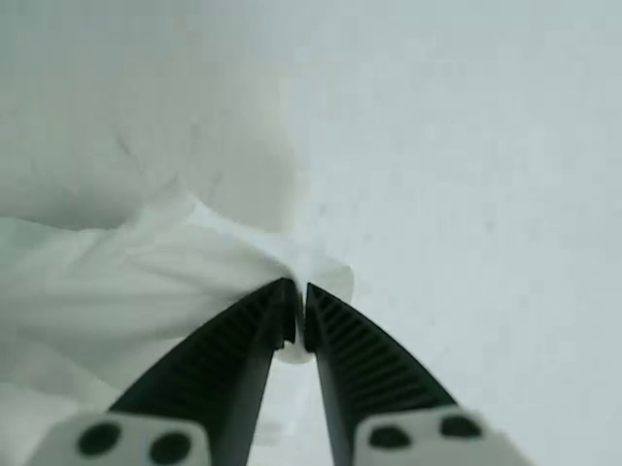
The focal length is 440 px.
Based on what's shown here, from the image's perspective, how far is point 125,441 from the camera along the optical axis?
0.06 meters

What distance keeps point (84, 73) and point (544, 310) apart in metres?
0.25

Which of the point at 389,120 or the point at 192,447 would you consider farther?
the point at 389,120

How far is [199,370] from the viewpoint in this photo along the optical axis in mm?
83

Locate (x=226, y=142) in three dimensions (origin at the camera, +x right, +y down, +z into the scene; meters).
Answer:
(-0.043, -0.042, 0.202)

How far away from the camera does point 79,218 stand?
20.2cm

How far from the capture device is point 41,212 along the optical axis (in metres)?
0.20

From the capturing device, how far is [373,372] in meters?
0.08

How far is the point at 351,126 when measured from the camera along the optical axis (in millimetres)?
207

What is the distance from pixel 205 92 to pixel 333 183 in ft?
0.23

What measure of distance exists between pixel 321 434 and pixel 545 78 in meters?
0.21

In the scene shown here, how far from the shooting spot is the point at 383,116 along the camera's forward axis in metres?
0.21

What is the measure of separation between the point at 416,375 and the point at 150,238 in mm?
108

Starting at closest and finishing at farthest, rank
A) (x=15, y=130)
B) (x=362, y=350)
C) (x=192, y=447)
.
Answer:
(x=192, y=447), (x=362, y=350), (x=15, y=130)

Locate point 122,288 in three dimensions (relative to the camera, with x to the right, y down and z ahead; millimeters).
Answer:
(-69, 19, 154)

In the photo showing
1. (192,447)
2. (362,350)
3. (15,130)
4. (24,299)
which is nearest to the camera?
(192,447)

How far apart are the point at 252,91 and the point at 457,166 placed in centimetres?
10.4

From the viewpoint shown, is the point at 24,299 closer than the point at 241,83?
Yes

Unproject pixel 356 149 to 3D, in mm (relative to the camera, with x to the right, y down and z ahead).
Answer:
(17, -40, 209)

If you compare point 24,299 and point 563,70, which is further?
point 563,70

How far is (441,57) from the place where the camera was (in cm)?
20.6

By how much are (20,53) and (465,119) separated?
0.660 ft

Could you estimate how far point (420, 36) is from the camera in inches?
8.03
